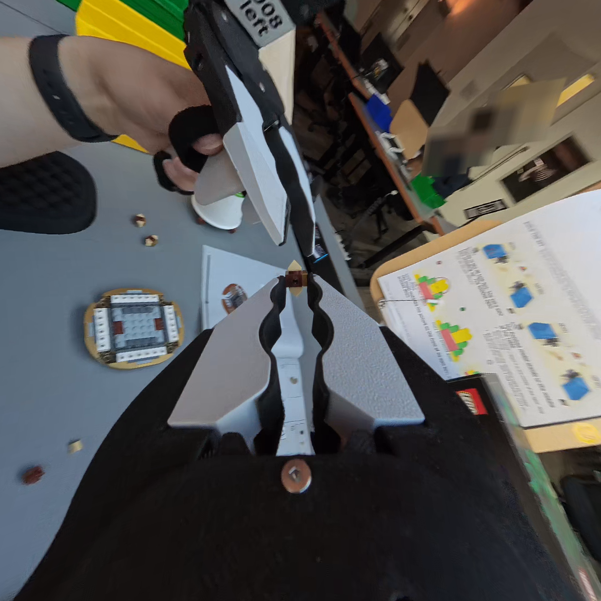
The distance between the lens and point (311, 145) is 280.0 centimetres.
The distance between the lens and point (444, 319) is 41.6 centimetres.
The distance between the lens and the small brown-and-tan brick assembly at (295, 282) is 14.7 centimetres.
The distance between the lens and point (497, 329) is 38.2 centimetres.
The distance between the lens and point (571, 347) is 34.0 centimetres.
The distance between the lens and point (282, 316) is 47.0 centimetres.
